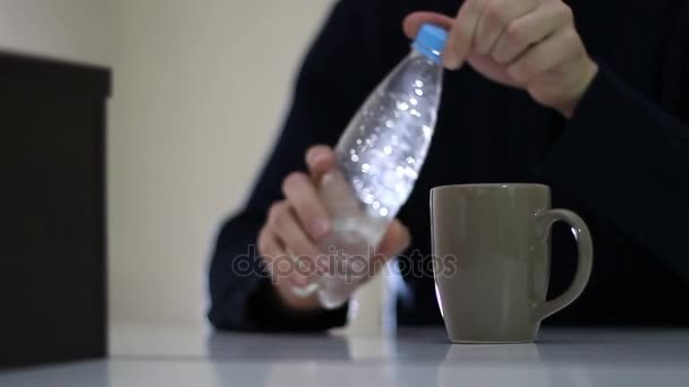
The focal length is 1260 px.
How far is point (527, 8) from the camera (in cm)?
86.9
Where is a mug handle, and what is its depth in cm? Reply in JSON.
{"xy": [581, 261], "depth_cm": 78.0}
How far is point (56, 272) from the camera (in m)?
0.710
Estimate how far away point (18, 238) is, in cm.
69.4
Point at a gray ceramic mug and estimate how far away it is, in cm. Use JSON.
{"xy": [499, 259], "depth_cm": 77.2}
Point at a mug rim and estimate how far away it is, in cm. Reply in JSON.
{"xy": [490, 186], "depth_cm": 77.2}
